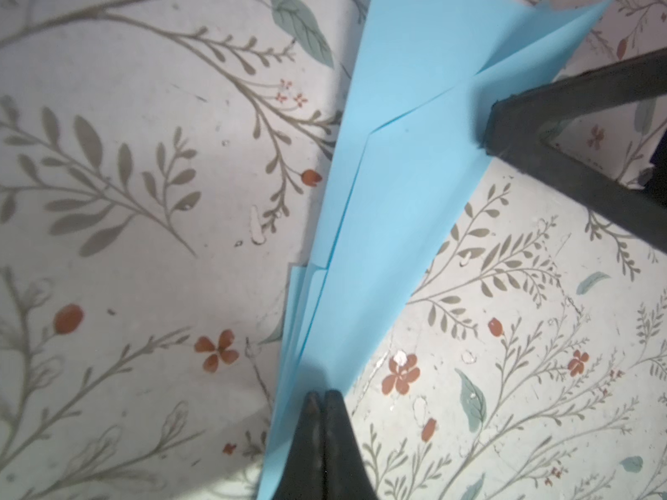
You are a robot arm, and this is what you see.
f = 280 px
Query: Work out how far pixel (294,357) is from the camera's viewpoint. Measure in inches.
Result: approximately 3.6 inches
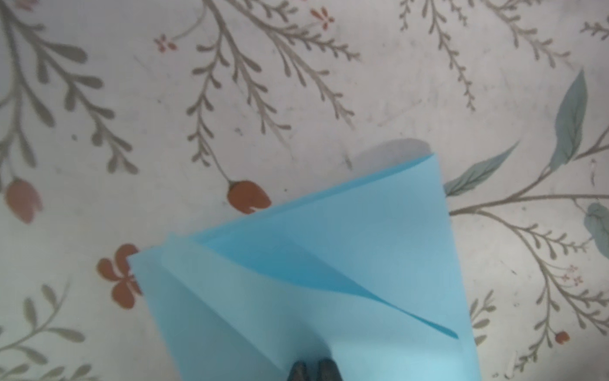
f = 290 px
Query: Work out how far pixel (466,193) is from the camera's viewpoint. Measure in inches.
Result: approximately 3.6 inches
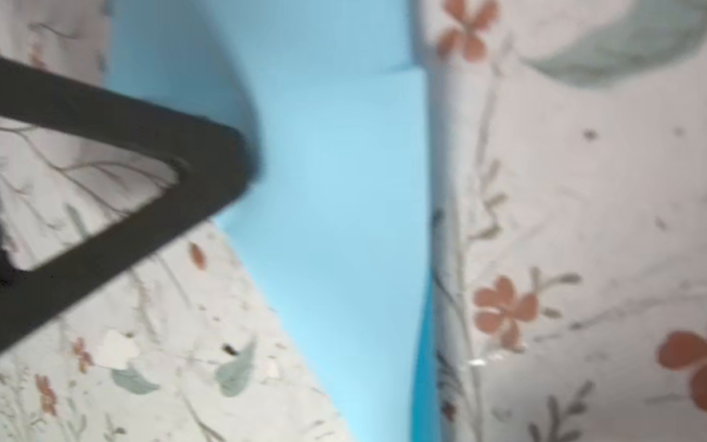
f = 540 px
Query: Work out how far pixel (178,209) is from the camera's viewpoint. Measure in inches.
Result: approximately 4.9 inches
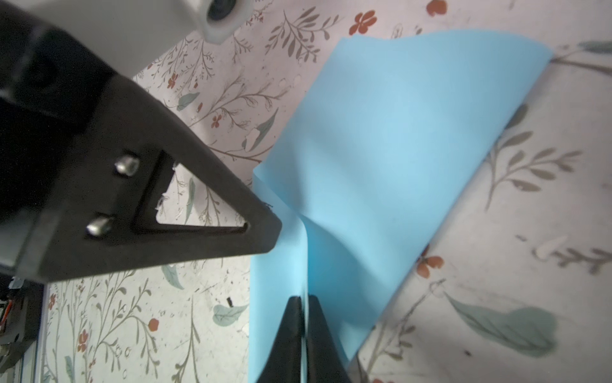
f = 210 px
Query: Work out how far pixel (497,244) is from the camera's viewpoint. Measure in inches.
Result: approximately 3.0 inches
